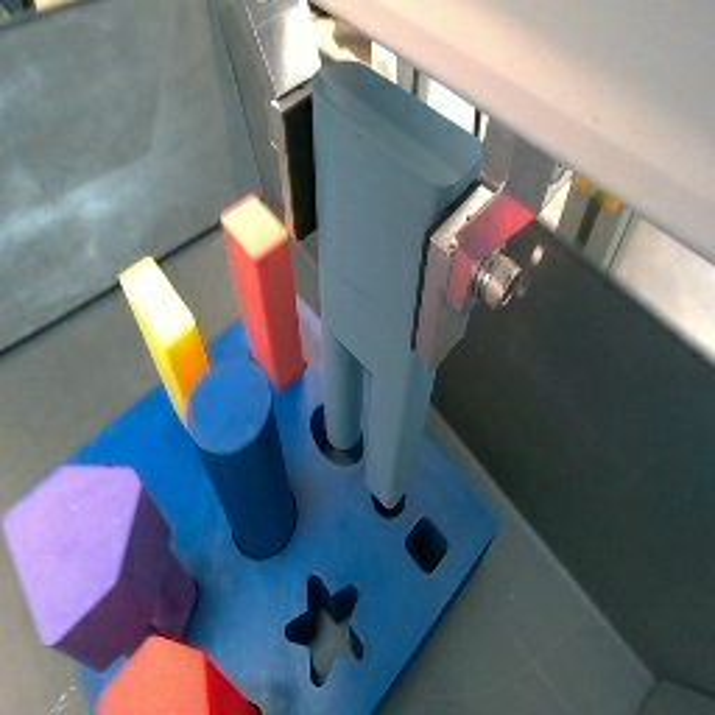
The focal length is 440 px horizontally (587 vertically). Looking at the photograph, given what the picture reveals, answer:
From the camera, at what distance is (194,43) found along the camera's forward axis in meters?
0.490

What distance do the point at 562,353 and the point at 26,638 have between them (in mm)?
391

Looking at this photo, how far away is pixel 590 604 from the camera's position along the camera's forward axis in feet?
0.992

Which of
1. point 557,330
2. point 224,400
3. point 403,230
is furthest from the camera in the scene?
point 557,330

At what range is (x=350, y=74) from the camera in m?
0.131

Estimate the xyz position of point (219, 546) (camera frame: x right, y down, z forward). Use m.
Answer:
(-0.083, 0.090, 0.276)

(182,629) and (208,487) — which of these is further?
(208,487)

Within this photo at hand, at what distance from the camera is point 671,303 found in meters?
0.313

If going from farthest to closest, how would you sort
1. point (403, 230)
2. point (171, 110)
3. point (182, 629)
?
point (171, 110) → point (182, 629) → point (403, 230)

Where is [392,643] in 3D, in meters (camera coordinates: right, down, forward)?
(0.025, 0.123, 0.248)

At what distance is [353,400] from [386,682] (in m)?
0.122

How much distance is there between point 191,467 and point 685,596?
315mm

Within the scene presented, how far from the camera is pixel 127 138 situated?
1.512 feet

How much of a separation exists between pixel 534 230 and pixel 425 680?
0.754ft

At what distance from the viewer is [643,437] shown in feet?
0.831

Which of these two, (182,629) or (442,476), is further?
(442,476)

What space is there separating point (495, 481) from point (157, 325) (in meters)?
0.262

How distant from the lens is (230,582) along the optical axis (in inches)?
10.43

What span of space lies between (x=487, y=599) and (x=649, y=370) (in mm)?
155

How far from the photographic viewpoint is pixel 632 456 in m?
0.261

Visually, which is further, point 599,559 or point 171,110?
point 171,110

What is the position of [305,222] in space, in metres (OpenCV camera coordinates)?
(-0.016, -0.037, 0.158)

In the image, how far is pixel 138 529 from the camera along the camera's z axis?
18.4 cm
